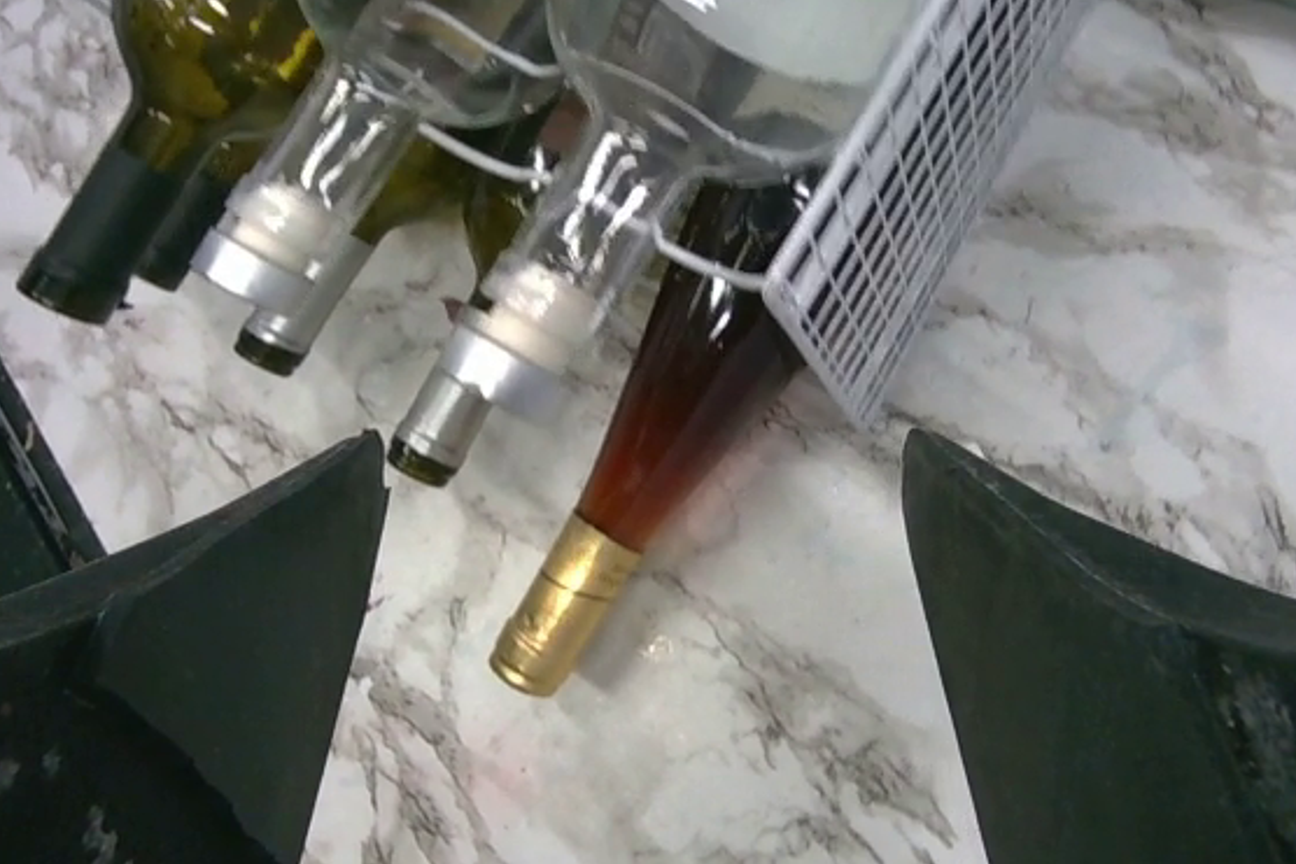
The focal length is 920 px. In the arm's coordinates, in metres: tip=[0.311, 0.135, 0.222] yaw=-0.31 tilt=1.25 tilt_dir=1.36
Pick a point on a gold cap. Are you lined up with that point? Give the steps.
Gold cap: pixel (583, 574)
Where the gripper would land, going straight down: (829, 578)
Error right in the image: about -0.079 m
Error up in the image: about 0.000 m
Image right, in the arm's axes = (cos(yaw), sin(yaw)) = (cos(-0.31), sin(-0.31)) = (0.952, -0.305)
Image up, in the arm's axes = (-sin(yaw), cos(yaw)) = (0.305, 0.952)
Move = error right * image right + error up * image up = -0.079 * (0.952, -0.305) + 0.000 * (0.305, 0.952) = (-0.075, 0.024) m
Goal = tip + move = (0.311, 0.135) + (-0.075, 0.024) = (0.236, 0.159) m
Distance to move = sqrt((-0.075)^2 + 0.024^2) = 0.079 m
Lined up (within 0.02 m)? 0.079 >= 0.02, so no
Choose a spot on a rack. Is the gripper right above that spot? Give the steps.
Rack: pixel (851, 275)
Where the gripper would land, going straight down: (829, 578)
Error right in the image: about 0.027 m
Error up in the image: about 0.070 m
Image right, in the arm's axes = (cos(yaw), sin(yaw)) = (cos(-0.31), sin(-0.31)) = (0.952, -0.305)
Image up, in the arm's axes = (-sin(yaw), cos(yaw)) = (0.305, 0.952)
Move = error right * image right + error up * image up = 0.027 * (0.952, -0.305) + 0.070 * (0.305, 0.952) = (0.047, 0.058) m
Goal = tip + move = (0.311, 0.135) + (0.047, 0.058) = (0.358, 0.193) m
Distance to move = sqrt(0.047^2 + 0.058^2) = 0.075 m
Lined up (within 0.02 m)? 0.075 >= 0.02, so no
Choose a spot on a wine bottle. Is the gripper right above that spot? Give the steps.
Wine bottle: pixel (210, 26)
Where the gripper would land, going straight down: (829, 578)
Error right in the image: about -0.163 m
Error up in the image: about 0.162 m
Image right, in the arm's axes = (cos(yaw), sin(yaw)) = (cos(-0.31), sin(-0.31)) = (0.952, -0.305)
Image up, in the arm's axes = (-sin(yaw), cos(yaw)) = (0.305, 0.952)
Move = error right * image right + error up * image up = -0.163 * (0.952, -0.305) + 0.162 * (0.305, 0.952) = (-0.106, 0.204) m
Goal = tip + move = (0.311, 0.135) + (-0.106, 0.204) = (0.205, 0.339) m
Distance to move = sqrt((-0.106)^2 + 0.204^2) = 0.230 m
Lined up (within 0.02 m)? 0.230 >= 0.02, so no
